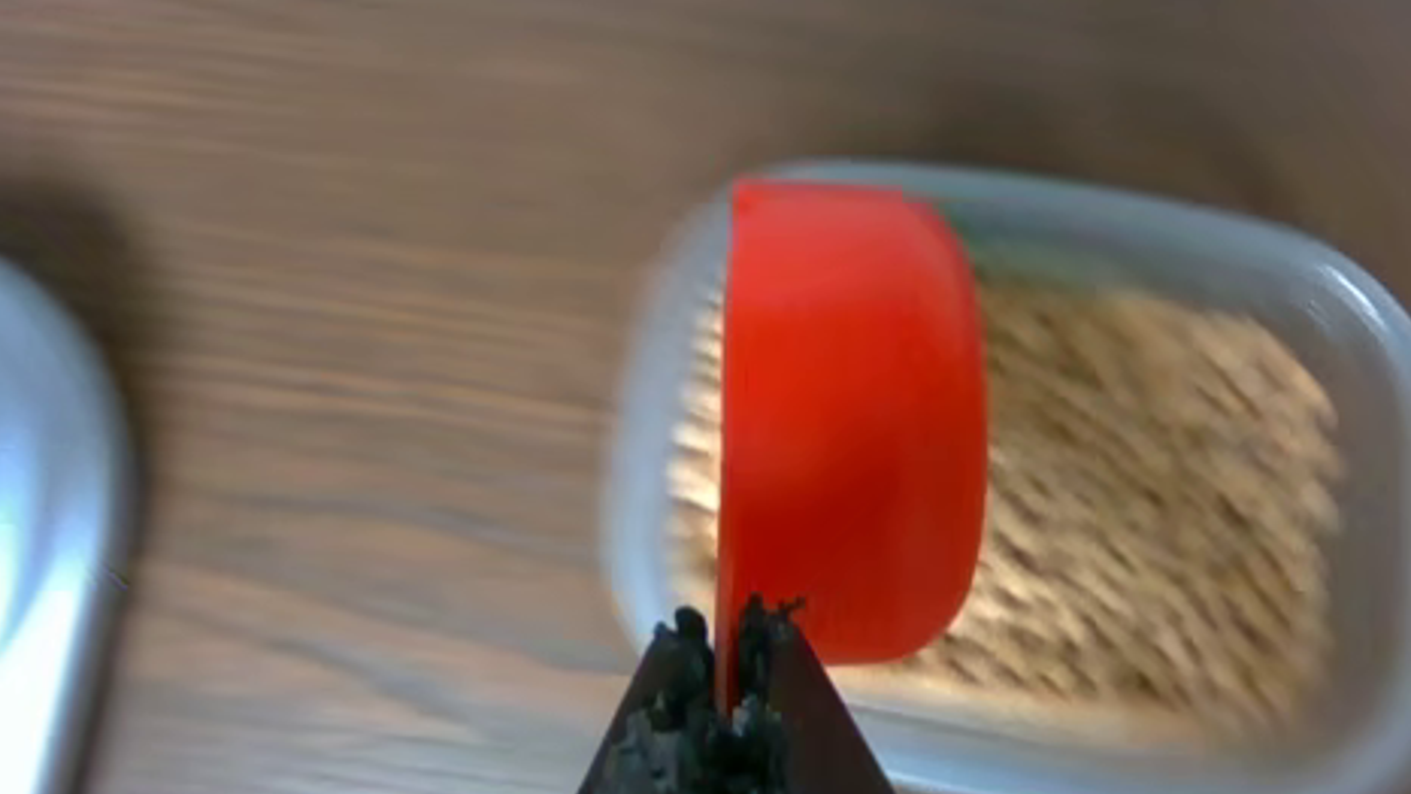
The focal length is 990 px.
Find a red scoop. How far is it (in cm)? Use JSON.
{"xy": [843, 407], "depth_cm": 10.6}
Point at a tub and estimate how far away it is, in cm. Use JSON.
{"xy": [1400, 471], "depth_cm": 19.6}
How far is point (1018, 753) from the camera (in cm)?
18.6
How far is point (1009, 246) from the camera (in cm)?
21.1
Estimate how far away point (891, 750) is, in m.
0.184
